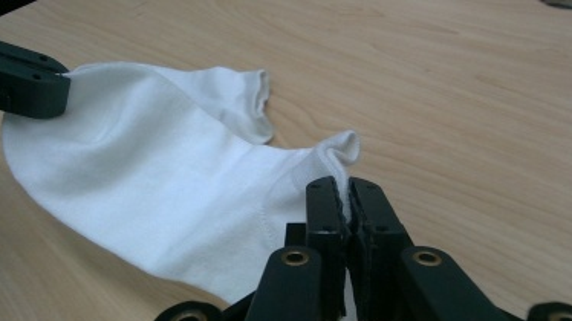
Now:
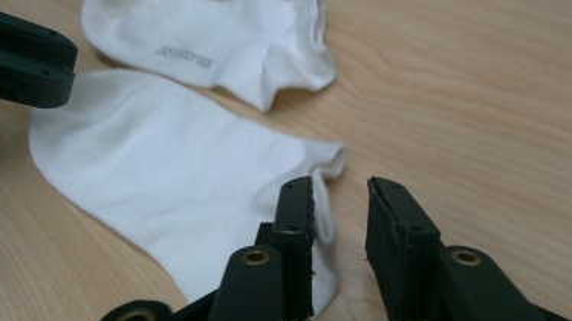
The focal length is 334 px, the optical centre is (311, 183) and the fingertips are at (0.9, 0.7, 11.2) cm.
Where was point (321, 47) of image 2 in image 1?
[260, 114]
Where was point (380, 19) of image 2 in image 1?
[312, 87]
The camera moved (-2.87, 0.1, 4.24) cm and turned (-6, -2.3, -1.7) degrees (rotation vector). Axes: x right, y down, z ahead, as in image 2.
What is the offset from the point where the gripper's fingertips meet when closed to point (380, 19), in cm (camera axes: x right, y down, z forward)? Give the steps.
Match in image 1: (312, 87)
Lens distortion: small
Without the rotation = (312, 87) rotated by (6, 2.3, 1.7) degrees = (329, 48)
Shift in x = 329 - 380 = -51 px
Pixels from centre = 329 - 311 = 18 px
Depth = (focal length * move right - pixels from centre * move ahead) / shift = (334 * (-2.87) - 18 * 4.24) / (-51) = (-958.58 - 76.32) / (-51) = -1034.9 / (-51) = 20.3 cm
Right of the camera = (x - centre x) * depth / focal length = (380 - 311) * 20.3 / 334 = 4.2 cm
Down from the camera = (y - centre y) * depth / focal length = (19 - 183) * 20.3 / 334 = -10.0 cm
Offset = (right, down, depth) - fingertips = (4.2, -10.0, 20.3) - (0.9, 0.7, 11.2) = (3.3, -10.7, 9.1) cm
Between the fingers? no
